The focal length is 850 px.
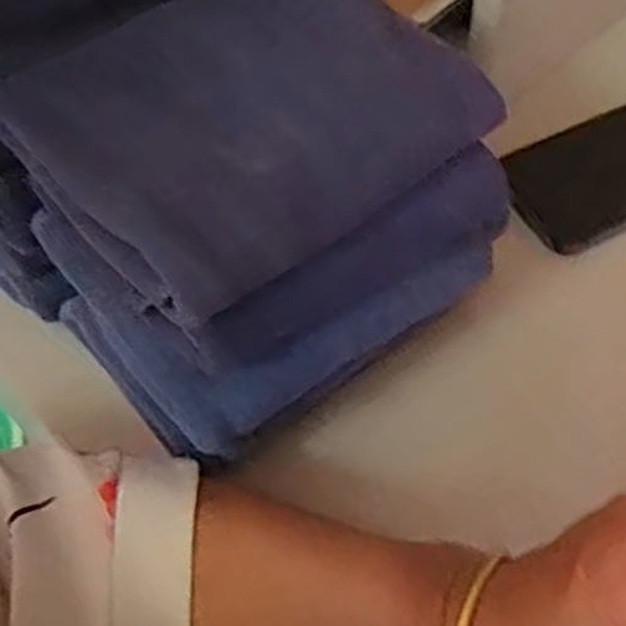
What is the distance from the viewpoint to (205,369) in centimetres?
30.4

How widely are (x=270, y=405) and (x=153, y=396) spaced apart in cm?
5.1

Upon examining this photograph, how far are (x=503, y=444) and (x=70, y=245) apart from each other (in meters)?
0.240

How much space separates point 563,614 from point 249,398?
0.440 ft

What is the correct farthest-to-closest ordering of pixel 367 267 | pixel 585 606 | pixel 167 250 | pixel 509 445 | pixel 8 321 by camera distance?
pixel 8 321 > pixel 509 445 > pixel 367 267 > pixel 167 250 > pixel 585 606

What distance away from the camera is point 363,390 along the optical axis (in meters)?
0.396

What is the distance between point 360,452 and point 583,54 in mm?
312

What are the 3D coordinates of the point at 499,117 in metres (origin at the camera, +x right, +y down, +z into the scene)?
(0.075, -0.079, 0.339)

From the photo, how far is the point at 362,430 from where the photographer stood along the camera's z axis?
39.7 centimetres

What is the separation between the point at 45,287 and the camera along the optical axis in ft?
1.345

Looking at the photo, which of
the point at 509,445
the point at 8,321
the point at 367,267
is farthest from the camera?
the point at 8,321

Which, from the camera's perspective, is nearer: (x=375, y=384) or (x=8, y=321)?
(x=375, y=384)

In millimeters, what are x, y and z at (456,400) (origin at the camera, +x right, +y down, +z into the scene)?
(73, 44, 427)

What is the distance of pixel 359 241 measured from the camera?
31.4 centimetres

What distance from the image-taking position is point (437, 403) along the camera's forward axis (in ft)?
1.383

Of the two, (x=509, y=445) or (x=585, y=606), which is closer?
(x=585, y=606)

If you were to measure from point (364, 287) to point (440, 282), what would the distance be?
1.62 inches

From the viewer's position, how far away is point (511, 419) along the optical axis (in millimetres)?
444

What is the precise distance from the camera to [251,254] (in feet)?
0.957

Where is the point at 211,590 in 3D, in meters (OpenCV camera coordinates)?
(-0.036, 0.100, 0.305)

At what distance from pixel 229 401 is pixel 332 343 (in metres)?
0.046

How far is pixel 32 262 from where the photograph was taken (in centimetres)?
39.7

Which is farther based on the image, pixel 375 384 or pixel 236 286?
pixel 375 384
